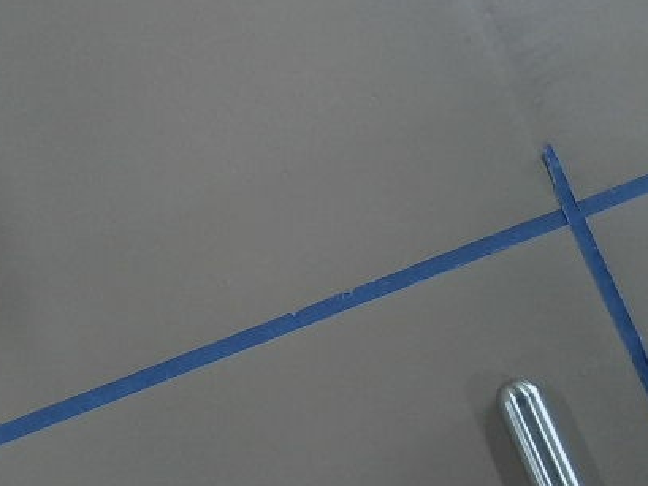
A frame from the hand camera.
> In this picture, how far from the camera is the point at [338, 151]? [cm] Round it.
42
> What depth does the camera see the point at [352, 458] at? [cm] Round it.
39
> What's the z-distance of the point at [450, 51] from the camera? [cm] Round it.
43
